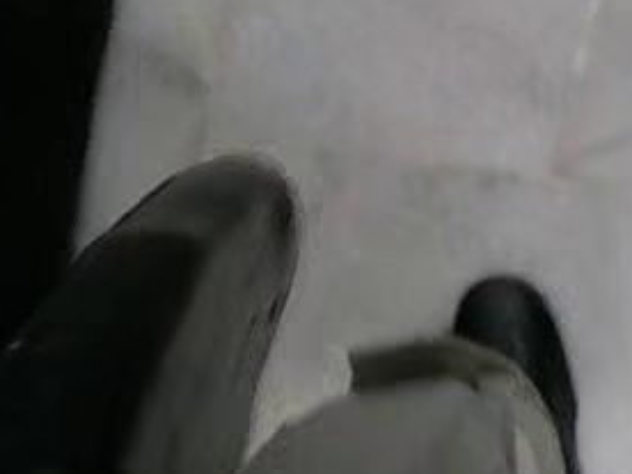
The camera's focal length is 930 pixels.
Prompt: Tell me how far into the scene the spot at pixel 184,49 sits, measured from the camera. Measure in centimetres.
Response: About 66.2 centimetres.

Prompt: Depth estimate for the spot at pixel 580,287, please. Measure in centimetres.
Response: About 59.9 centimetres.

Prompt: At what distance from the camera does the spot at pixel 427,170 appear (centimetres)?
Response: About 62.2 centimetres.

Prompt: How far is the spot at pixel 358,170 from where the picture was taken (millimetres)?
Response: About 634 millimetres.

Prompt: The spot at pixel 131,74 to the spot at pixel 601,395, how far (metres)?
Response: About 0.392 metres.

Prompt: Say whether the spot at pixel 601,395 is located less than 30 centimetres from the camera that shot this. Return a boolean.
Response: False

